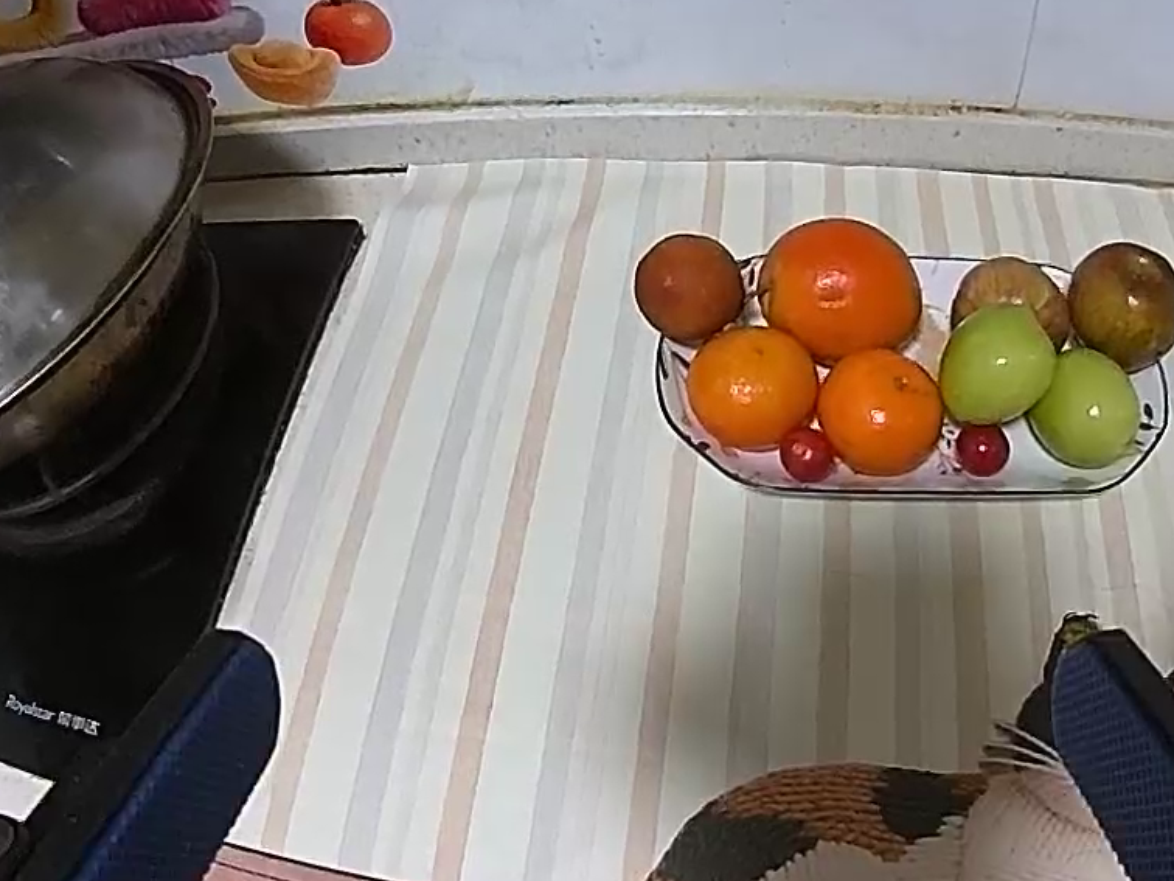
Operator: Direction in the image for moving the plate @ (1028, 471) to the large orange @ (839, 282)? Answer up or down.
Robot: up
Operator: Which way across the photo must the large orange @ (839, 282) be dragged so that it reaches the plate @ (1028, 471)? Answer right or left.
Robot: right
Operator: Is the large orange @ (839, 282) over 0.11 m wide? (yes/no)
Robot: no
